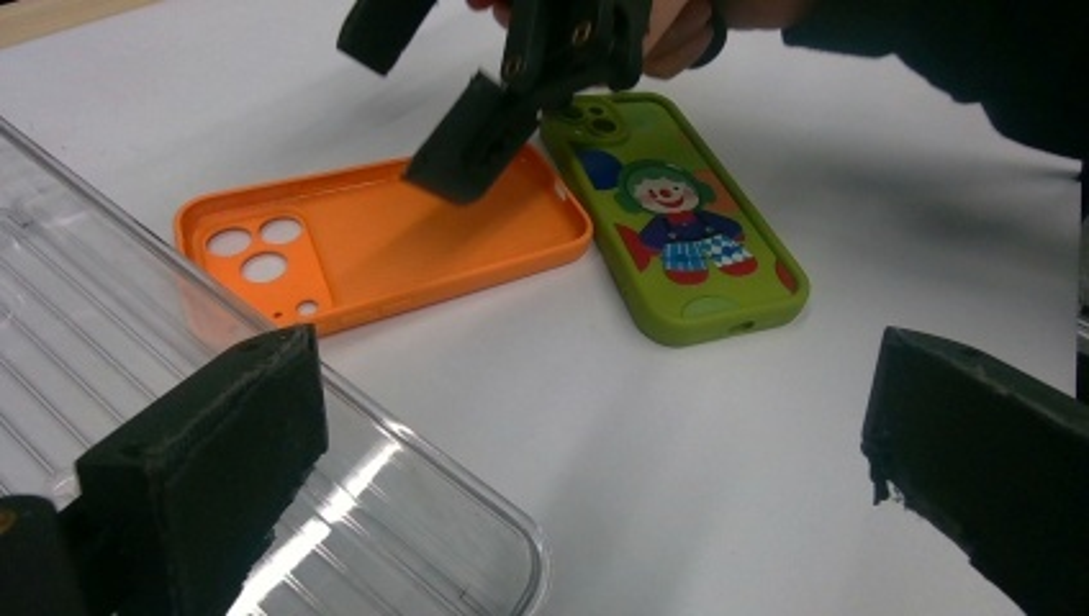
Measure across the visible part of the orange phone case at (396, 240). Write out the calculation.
Physical size ~ 14.9 cm
Opposite edges: (210, 275), (579, 207)
Size in the image = sqrt((579 - 210)**2 + (275 - 207)**2) = 375 px
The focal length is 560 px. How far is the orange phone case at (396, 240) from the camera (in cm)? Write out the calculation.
Depth = focal length * physical size / size in the image = 560 * 14.9 / 375 = 22.3 cm
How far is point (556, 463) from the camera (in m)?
0.181
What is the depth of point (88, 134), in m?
0.249
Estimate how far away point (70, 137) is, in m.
0.247
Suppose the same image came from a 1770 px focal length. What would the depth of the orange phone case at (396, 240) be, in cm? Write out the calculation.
Depth = focal length * physical size / size in the image = 1770 * 14.9 / 375 = 70.3 cm
